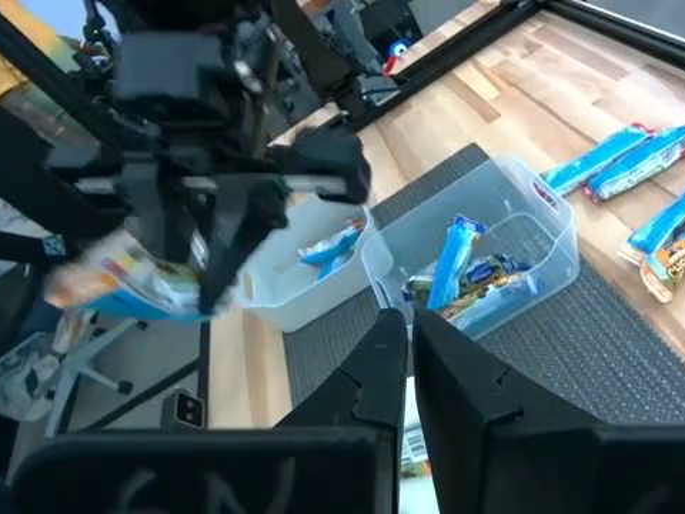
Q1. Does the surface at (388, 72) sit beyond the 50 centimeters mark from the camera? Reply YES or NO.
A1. YES

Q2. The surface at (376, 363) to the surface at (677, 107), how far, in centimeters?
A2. Roughly 59.0 centimeters in a straight line.

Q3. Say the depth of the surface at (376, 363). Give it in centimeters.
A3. Estimated at 7.7 centimeters.

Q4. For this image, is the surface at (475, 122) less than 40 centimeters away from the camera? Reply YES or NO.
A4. NO

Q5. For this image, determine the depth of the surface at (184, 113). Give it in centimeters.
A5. Roughly 25.1 centimeters from the viewpoint.

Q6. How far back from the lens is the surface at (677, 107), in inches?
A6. It's roughly 19.5 inches from the lens.

